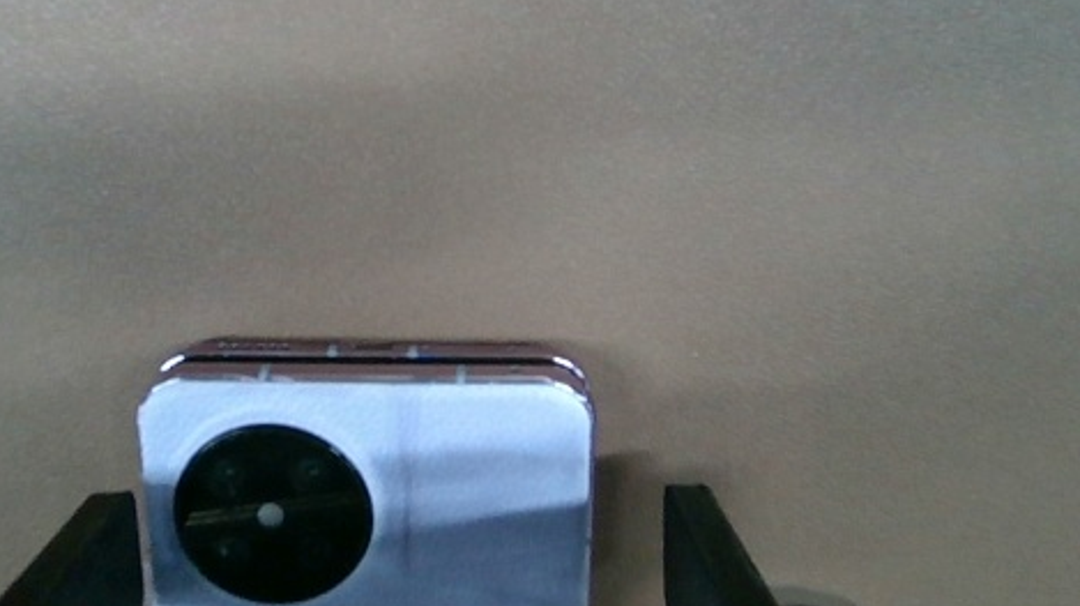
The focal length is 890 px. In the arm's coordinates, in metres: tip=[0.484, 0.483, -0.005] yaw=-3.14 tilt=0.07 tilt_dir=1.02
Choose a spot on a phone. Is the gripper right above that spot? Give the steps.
Phone: pixel (376, 547)
Going straight down, the gripper lands at: (403, 503)
Gap right in the image ≈ -0.002 m
Gap up in the image ≈ 0.006 m (measured in the arm's xy plane; from this camera angle, the point appears below the landing spot)
Image right, in the arm's axes = (cos(yaw), sin(yaw)) = (cos(-3.14), sin(-3.14)) = (-1.000, -0.002)
Image up, in the arm's axes = (-sin(yaw), cos(yaw)) = (0.002, -1.000)
Move = gap right × image right + gap up × image up = -0.002 × (-1.000, -0.002) + 0.006 × (0.002, -1.000) = (0.002, -0.006) m
Target = tip + move = (0.484, 0.483) + (0.002, -0.006) = (0.486, 0.477) m
Distance to move = √(0.002² + (-0.006)²) = 0.006 m
Lined up (within 0.02 m)? 0.006 < 0.02, so yes
